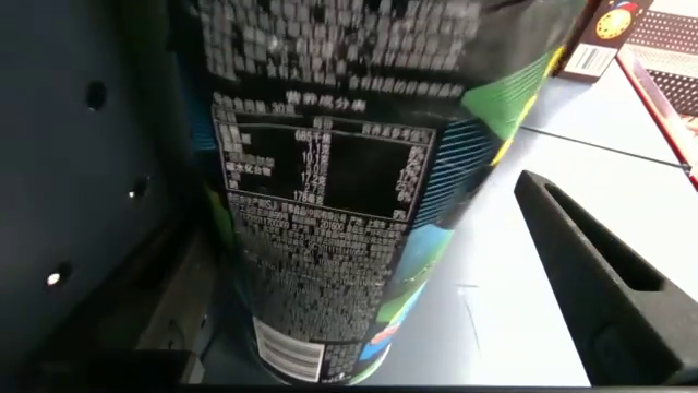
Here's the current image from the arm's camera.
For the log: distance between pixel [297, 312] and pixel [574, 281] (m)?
roughly 0.073 m

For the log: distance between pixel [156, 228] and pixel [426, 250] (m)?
roughly 0.067 m

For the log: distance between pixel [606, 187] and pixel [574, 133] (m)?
roughly 0.063 m

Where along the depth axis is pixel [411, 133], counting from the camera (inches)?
roughly 2.2 in

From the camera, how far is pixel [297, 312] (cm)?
roughly 9.9 cm

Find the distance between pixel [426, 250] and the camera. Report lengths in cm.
roughly 8.0 cm

